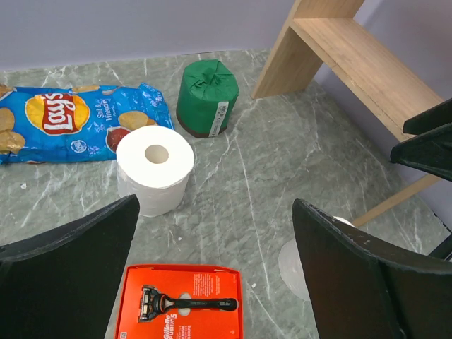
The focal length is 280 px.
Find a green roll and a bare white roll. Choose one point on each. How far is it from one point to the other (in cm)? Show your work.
Green roll: pixel (209, 87), depth ≈ 50.8 cm
Bare white roll: pixel (154, 157), depth ≈ 42.2 cm
Difference across the image ≈ 15.3 cm
Depth difference = 50.8 − 42.2 = 8.6 cm
Straight-line distance = √(difference across the image² + depth difference²) = √(15.3² + 8.6²) = 17.6 cm
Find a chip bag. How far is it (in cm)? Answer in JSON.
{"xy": [78, 123], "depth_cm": 47.3}
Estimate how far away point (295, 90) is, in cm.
77.8
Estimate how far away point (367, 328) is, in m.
0.073
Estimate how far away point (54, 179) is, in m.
0.448
